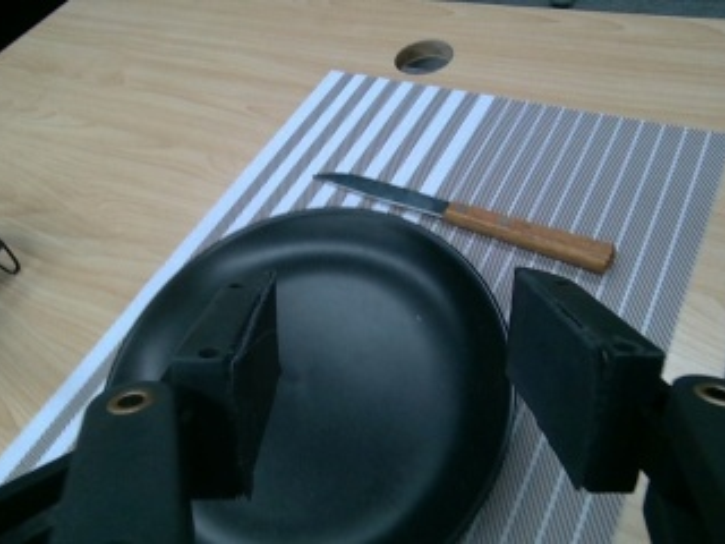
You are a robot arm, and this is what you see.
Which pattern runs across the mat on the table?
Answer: Stripes
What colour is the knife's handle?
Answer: Brown
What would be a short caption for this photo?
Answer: Robot gripper above a table setting
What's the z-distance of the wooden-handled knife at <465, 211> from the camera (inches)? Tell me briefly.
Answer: Roughly 11.9 in from the viewpoint.
